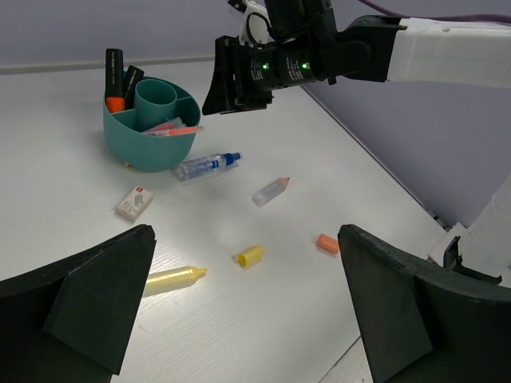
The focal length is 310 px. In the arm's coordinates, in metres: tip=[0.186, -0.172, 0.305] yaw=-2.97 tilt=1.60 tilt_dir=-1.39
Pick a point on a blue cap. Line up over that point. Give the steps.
Blue cap: at (231, 157)
Where the gripper would land: (165, 367)
Offset right in the picture ≈ 0.054 m
Offset up in the picture ≈ 0.352 m
Picture right, in the arm's axes = (cos(yaw), sin(yaw)) = (cos(-2.97), sin(-2.97)) = (-0.985, -0.171)
Picture up, in the arm's axes = (-sin(yaw), cos(yaw)) = (0.171, -0.985)
Move = offset right · picture right + offset up · picture up = 0.054 · (-0.985, -0.171) + 0.352 · (0.171, -0.985) = (0.007, -0.356) m
Goal = tip + move = (0.186, -0.172) + (0.007, -0.356) = (0.193, -0.528) m
Distance to move = √(0.007² + (-0.356)²) = 0.356 m
Lined up to begin with (within 0.02 m)? 0.356 ≥ 0.02, so no
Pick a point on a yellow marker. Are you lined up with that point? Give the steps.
Yellow marker: at (184, 277)
Where the gripper would land: (165, 367)
Offset right in the picture ≈ 0.004 m
Offset up in the picture ≈ 0.109 m
Picture right, in the arm's axes = (cos(yaw), sin(yaw)) = (cos(-2.97), sin(-2.97)) = (-0.985, -0.171)
Picture up, in the arm's axes = (-sin(yaw), cos(yaw)) = (0.171, -0.985)
Move = offset right · picture right + offset up · picture up = 0.004 · (-0.985, -0.171) + 0.109 · (0.171, -0.985) = (0.015, -0.108) m
Goal = tip + move = (0.186, -0.172) + (0.015, -0.108) = (0.201, -0.280) m
Distance to move = √(0.015² + (-0.108)²) = 0.109 m
Lined up (within 0.02 m)? 0.109 ≥ 0.02, so no
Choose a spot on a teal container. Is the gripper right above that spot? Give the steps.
Teal container: at (149, 153)
Where the gripper would land: (165, 367)
Offset right in the picture ≈ -0.082 m
Offset up in the picture ≈ 0.268 m
Picture right, in the arm's axes = (cos(yaw), sin(yaw)) = (cos(-2.97), sin(-2.97)) = (-0.985, -0.171)
Picture up, in the arm's axes = (-sin(yaw), cos(yaw)) = (0.171, -0.985)
Move = offset right · picture right + offset up · picture up = -0.082 · (-0.985, -0.171) + 0.268 · (0.171, -0.985) = (0.127, -0.250) m
Goal = tip + move = (0.186, -0.172) + (0.127, -0.250) = (0.313, -0.422) m
Distance to move = √(0.127² + (-0.250)²) = 0.280 m
Lined up (within 0.02 m)? 0.280 ≥ 0.02, so no
